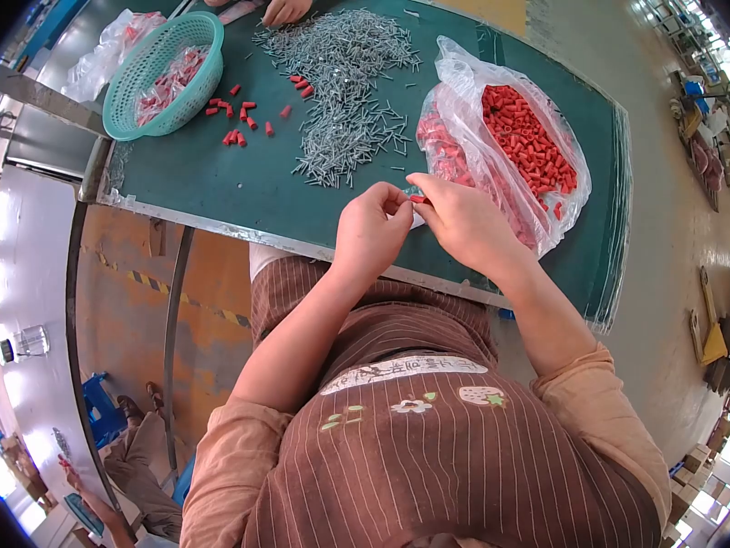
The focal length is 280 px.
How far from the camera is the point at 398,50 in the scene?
39.0 cm

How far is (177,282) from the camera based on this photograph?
1.05 m

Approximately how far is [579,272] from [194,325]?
58.98 inches

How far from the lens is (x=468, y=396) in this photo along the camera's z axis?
205 millimetres

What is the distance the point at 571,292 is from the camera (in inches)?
17.60

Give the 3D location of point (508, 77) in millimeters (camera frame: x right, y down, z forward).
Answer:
(225, -317, 325)

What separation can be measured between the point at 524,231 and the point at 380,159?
0.25 metres

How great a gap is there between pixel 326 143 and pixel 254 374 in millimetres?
339

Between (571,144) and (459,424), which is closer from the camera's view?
(459,424)

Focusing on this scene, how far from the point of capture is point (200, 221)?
1.370ft

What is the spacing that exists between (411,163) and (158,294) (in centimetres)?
136.4

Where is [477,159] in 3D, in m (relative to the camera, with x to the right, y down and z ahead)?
(0.151, -0.157, 0.338)

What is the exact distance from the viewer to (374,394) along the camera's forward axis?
0.23m

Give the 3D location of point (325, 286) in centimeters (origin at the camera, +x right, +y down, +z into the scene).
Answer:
(-3.9, 1.2, 28.0)

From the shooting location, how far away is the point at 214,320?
1208 mm

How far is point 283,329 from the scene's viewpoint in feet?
0.93

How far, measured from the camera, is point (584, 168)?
14.56 inches

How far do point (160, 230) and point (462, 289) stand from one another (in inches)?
47.30

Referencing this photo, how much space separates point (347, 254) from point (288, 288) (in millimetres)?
183

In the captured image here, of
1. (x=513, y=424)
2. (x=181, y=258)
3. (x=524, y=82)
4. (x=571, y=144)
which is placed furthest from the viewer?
(x=181, y=258)

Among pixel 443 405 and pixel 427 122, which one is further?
pixel 427 122

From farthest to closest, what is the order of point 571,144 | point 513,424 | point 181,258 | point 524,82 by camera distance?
point 181,258 > point 571,144 > point 524,82 > point 513,424
